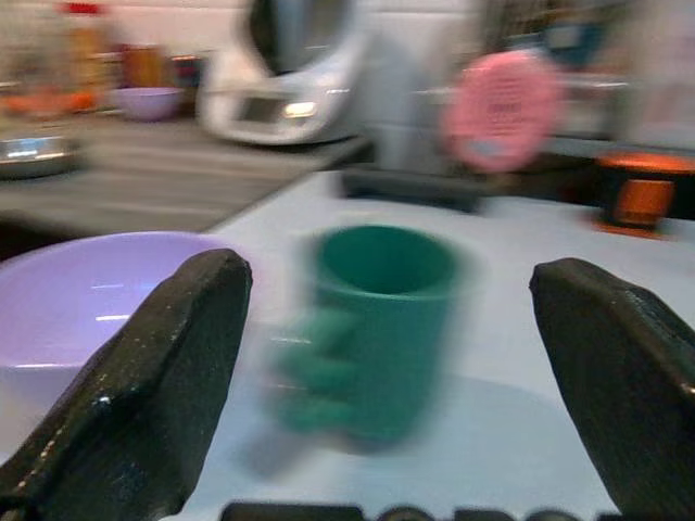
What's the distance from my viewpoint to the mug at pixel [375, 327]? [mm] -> 183 mm
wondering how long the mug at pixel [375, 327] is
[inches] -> 4.4 in
